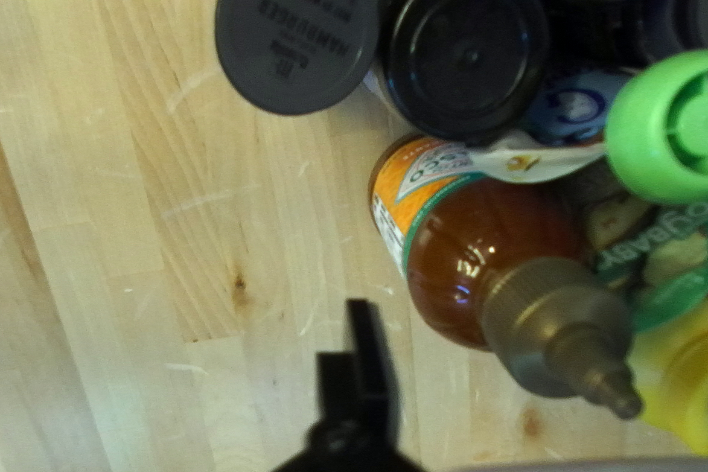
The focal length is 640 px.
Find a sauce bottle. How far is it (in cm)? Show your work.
Pixel: (486, 245)
Edge pixels: (436, 329), (582, 238)
Apparent span = sqrt((582 - 436)^2 + (329 - 238)^2) = 172 px
Real span: about 4.8 cm
Depth = focal length * real span / apparent span = 640 * 4.8 / 172 = 17.9 cm
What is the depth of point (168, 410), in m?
0.333
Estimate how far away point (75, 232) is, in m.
0.291
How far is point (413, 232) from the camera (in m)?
0.201
